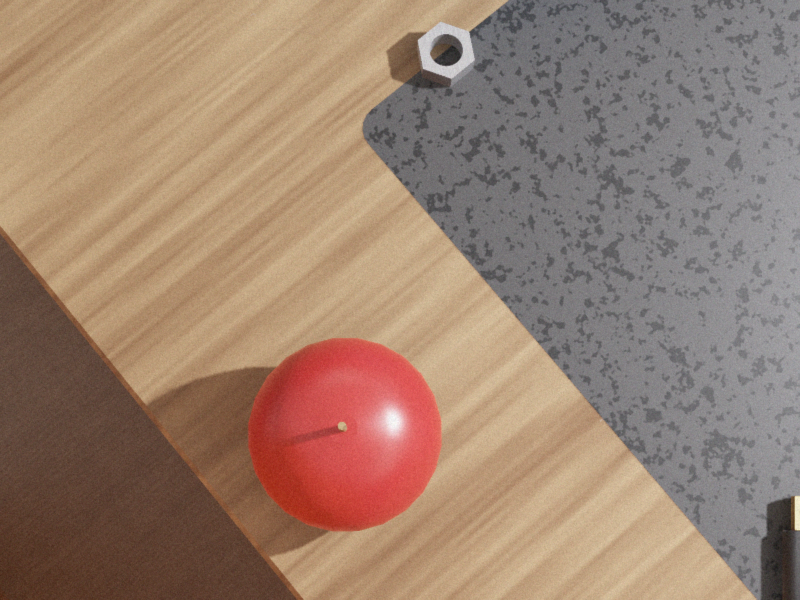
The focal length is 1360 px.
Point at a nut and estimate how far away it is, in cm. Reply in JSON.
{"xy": [453, 39], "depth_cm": 50.4}
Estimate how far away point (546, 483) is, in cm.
48.5
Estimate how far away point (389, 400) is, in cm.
43.3
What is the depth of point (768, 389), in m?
0.49
